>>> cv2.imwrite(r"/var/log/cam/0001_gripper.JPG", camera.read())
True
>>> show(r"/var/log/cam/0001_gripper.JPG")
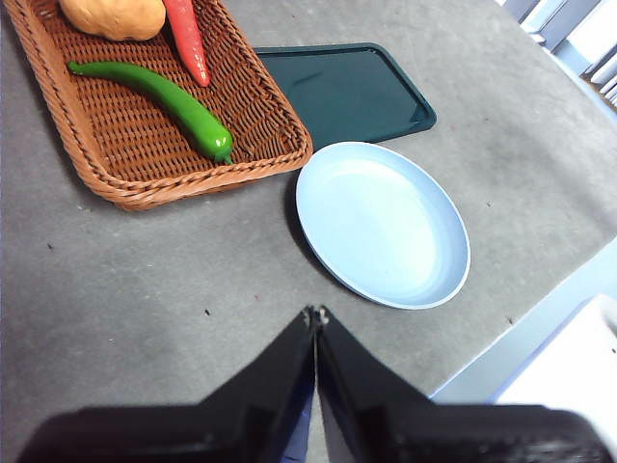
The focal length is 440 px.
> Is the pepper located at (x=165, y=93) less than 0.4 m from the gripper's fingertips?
yes
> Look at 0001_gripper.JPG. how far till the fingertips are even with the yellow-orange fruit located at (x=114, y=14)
0.330 m
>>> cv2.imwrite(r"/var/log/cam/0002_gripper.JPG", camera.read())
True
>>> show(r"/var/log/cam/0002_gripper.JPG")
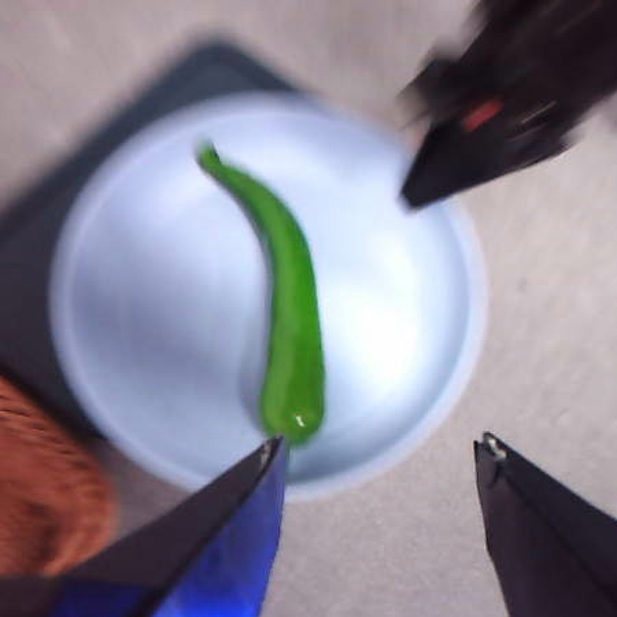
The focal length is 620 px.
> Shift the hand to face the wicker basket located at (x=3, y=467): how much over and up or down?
0.202 m to the left / 0.113 m down
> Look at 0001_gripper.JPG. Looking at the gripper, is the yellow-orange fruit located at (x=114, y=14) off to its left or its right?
left
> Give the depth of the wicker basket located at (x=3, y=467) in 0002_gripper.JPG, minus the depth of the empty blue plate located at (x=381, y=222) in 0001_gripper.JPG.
-0.136 m
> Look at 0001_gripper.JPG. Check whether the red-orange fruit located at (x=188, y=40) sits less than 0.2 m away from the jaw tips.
no
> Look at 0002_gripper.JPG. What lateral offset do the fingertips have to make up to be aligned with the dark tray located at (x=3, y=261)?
0.234 m to the left
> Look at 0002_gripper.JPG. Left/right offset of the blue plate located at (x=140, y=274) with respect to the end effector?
0.142 m to the left
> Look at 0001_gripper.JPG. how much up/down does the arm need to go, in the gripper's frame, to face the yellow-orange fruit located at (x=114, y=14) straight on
0.117 m up
